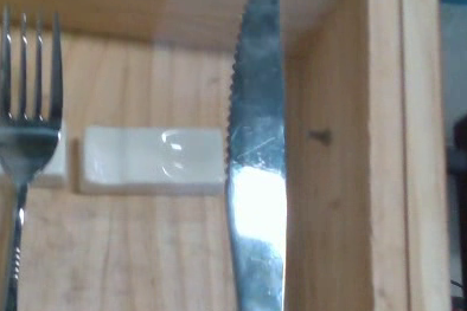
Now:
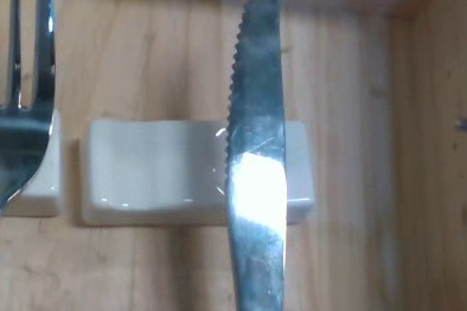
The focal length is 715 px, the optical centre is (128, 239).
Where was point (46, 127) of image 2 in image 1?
[57, 133]
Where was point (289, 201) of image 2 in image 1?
[209, 180]
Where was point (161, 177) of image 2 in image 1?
[129, 164]
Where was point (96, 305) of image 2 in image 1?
[87, 243]
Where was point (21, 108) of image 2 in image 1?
[42, 119]
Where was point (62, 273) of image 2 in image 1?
[66, 223]
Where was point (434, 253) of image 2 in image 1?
[301, 214]
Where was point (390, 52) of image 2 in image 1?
[287, 81]
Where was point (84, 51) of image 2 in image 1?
[83, 79]
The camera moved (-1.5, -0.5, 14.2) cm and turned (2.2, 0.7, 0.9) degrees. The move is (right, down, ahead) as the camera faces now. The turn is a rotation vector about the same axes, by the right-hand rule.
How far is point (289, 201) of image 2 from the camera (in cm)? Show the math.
In image 1: (209, 180)
Lens distortion: small
Corrected for the turn = (209, 180) rotated by (-2.2, -0.7, -0.9) degrees = (199, 206)
Disparity in x = 199 - 289 = -90 px
Pixels from centre = 199 - 128 = 71 px
Depth = (focal length * move right - pixels from centre * move ahead) / disparity = (715 * (-1.5) - 71 * 14.2) / (-90) = (-1072.5 - 1008.2) / (-90) = -2080.7 / (-90) = 23.1 cm
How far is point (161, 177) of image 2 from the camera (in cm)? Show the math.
In image 1: (129, 164)
Lens distortion: small
Corrected for the turn = (129, 164) rotated by (-2.2, -0.7, -0.9) degrees = (119, 192)
Disparity in x = 119 - 161 = -42 px
Pixels from centre = 119 - 128 = -9 px
Depth = (focal length * move right - pixels from centre * move ahead) / disparity = (715 * (-1.5) - (-9) * 14.2) / (-42) = (-1072.5 - (-127.8)) / (-42) = -944.7 / (-42) = 22.5 cm
